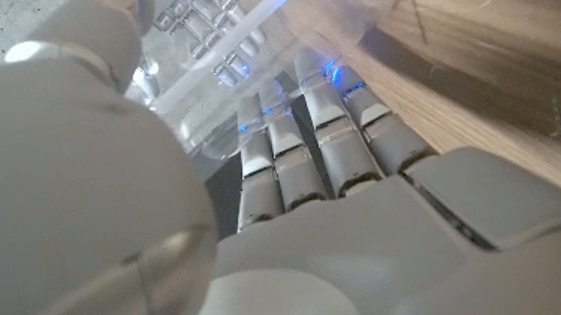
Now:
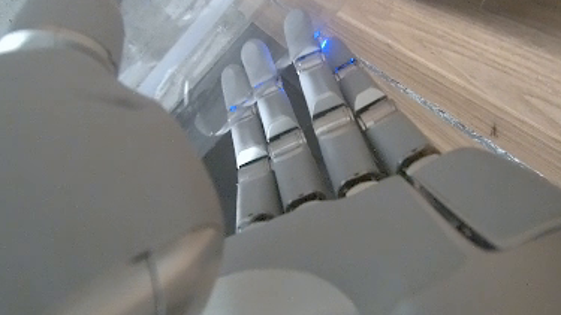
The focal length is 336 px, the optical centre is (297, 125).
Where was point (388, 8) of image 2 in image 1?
[370, 70]
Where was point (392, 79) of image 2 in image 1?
hidden
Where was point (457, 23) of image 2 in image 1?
[419, 90]
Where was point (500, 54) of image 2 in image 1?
[457, 125]
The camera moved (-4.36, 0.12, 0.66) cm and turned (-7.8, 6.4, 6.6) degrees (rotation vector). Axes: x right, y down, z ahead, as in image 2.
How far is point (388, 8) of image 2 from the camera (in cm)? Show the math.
Match in image 1: (370, 70)
Lens distortion: small, but non-square pixels can throw off triangulation
Depth by eye ≈ 23.3 cm
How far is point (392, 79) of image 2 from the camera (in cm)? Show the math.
Match in image 1: hidden, so can't triangulate
Depth by eye ≈ 34.4 cm
